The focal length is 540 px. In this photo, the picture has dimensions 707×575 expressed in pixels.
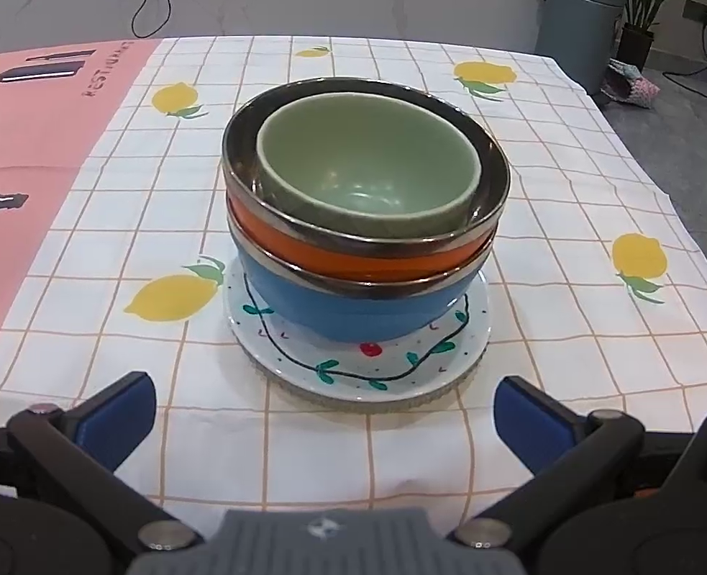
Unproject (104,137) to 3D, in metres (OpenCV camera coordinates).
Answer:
(-0.214, -0.127, 0.417)

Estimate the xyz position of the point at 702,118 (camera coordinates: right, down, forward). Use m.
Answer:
(1.263, -0.579, 1.571)

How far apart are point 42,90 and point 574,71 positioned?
142.3 cm

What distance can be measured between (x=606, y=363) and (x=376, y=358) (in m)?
0.141

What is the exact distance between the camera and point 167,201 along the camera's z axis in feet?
1.193

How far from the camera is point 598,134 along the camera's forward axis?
1.653 feet

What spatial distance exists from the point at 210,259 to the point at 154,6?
1385mm

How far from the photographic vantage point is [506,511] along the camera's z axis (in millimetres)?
65

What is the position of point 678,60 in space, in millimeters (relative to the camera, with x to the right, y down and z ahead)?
(1398, -932, 1837)

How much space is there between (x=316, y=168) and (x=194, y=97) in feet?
1.014

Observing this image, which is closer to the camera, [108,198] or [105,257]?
[105,257]

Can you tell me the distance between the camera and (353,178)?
0.236 meters

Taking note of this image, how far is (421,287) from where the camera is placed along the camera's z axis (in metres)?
0.210

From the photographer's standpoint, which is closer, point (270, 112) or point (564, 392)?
point (270, 112)

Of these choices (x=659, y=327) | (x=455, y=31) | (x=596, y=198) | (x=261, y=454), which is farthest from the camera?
(x=455, y=31)

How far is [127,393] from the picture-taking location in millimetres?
111

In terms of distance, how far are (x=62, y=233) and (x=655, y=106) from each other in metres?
1.839

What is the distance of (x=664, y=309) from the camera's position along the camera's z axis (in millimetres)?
328

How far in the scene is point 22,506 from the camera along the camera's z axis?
0.055 meters

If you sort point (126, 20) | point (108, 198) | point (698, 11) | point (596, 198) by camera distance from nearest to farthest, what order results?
1. point (108, 198)
2. point (596, 198)
3. point (126, 20)
4. point (698, 11)

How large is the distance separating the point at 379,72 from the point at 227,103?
0.569 feet

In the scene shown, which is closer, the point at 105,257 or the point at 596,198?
the point at 105,257

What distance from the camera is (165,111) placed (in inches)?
17.89
